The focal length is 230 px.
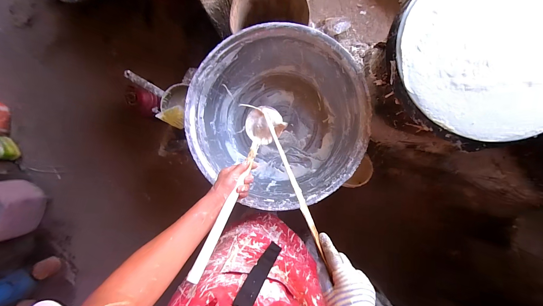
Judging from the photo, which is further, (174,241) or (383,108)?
(383,108)

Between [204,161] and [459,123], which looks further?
[204,161]

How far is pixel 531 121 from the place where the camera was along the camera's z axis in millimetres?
456

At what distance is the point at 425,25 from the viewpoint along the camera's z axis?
1.586 ft

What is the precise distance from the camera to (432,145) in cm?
90.4

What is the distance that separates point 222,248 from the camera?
547 millimetres

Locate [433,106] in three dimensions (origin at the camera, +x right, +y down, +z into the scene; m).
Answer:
(0.334, -0.096, 0.478)

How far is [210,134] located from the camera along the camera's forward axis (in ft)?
2.499

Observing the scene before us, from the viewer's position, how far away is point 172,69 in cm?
157.3

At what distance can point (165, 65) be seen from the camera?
154.8 centimetres

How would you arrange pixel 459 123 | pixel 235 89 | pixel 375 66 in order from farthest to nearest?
pixel 235 89
pixel 375 66
pixel 459 123

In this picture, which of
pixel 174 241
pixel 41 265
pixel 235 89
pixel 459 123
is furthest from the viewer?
pixel 41 265

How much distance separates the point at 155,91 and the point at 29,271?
5.136 feet

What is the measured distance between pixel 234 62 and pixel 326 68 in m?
0.290

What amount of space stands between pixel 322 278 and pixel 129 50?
5.523 ft

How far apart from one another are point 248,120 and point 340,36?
3.250 feet

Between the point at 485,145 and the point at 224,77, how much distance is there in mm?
698

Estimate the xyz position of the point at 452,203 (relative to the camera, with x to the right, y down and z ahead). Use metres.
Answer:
(0.915, 0.254, 1.170)

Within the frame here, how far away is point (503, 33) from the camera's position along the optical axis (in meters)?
0.468

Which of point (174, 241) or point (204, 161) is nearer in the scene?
point (174, 241)

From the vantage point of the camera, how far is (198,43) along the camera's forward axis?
4.749 feet

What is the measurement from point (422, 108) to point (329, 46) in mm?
307

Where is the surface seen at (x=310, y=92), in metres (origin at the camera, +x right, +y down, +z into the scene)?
(0.136, -0.210, 0.809)
